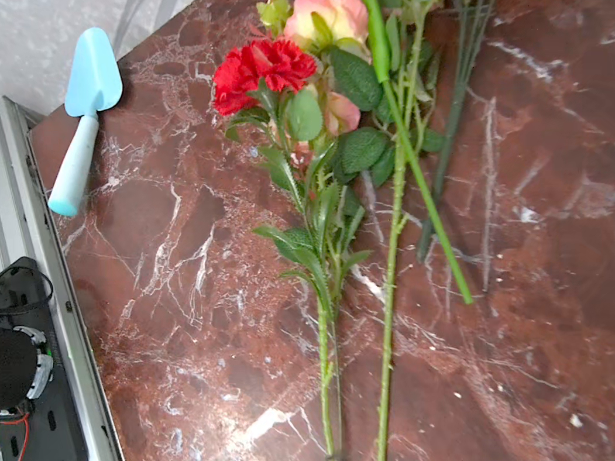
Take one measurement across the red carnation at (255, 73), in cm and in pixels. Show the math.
True size ≈ 6.6 cm
Edge pixels: (215, 88), (307, 54)
Apparent size = √((307 − 215)² + (88 − 54)²) = 98 px
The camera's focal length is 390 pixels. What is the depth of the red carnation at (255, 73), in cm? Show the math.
Depth = focal length × true size ÷ apparent size = 390 × 6.6 ÷ 98 = 26.3 cm
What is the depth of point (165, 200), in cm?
36.6
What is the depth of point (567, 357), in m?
0.24
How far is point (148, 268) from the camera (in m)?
0.35
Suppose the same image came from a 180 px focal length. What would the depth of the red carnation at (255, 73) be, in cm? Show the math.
Depth = focal length × true size ÷ apparent size = 180 × 6.6 ÷ 98 = 12.1 cm
